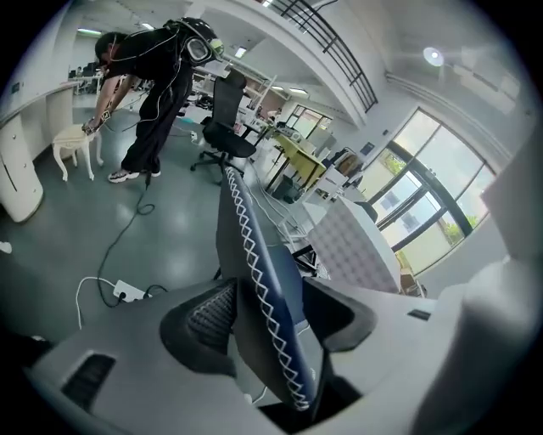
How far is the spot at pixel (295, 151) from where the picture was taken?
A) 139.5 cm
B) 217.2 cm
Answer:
A
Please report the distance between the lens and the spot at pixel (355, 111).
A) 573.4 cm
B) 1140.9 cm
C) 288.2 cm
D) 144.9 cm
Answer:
C
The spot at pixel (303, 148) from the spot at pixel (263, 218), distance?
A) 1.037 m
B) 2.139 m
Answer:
A
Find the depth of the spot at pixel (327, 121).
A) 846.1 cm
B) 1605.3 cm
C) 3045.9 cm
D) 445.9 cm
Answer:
D
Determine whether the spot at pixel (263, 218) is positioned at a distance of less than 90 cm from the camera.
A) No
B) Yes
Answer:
A
